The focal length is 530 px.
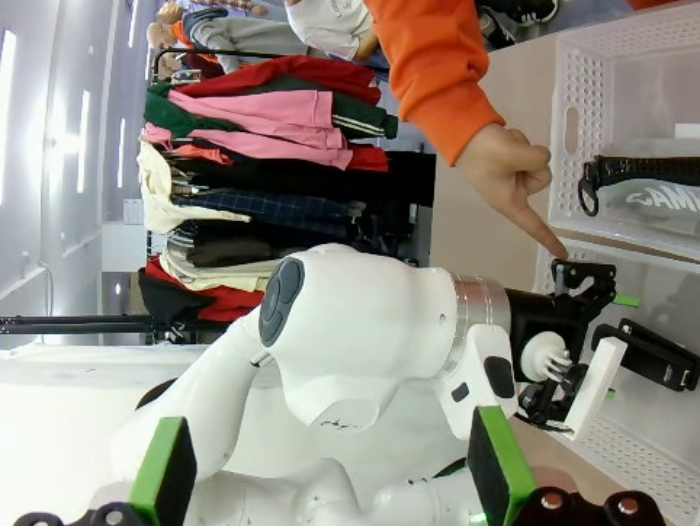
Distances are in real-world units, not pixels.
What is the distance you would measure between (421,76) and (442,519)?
2.543ft

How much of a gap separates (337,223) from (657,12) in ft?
5.419

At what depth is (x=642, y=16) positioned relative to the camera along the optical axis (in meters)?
0.395

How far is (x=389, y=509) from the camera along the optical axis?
2.845 ft

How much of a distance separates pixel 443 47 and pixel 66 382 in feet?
5.845

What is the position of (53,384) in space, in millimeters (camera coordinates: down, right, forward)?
(440, -1074, 1670)

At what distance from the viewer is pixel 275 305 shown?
37.0 cm

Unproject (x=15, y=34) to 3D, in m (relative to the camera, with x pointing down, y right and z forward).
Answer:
(-1.497, -2.141, 2.698)

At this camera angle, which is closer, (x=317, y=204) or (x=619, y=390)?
(x=619, y=390)

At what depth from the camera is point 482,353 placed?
365mm

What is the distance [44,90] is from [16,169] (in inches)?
29.51

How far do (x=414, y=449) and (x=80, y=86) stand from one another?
398.8 centimetres

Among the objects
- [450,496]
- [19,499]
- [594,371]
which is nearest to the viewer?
[594,371]

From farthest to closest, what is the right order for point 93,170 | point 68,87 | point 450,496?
point 93,170
point 68,87
point 450,496

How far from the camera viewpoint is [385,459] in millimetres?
2050

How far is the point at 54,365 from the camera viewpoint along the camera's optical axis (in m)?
1.830

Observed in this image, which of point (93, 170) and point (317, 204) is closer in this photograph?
point (317, 204)

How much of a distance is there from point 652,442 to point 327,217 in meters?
1.598

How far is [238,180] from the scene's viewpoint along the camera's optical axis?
1.852m

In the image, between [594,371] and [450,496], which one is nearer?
[594,371]

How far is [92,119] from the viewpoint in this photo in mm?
4468

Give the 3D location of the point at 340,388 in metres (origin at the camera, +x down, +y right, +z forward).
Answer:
(0.093, -0.007, 0.383)

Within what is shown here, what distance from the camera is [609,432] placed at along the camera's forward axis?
1.680ft
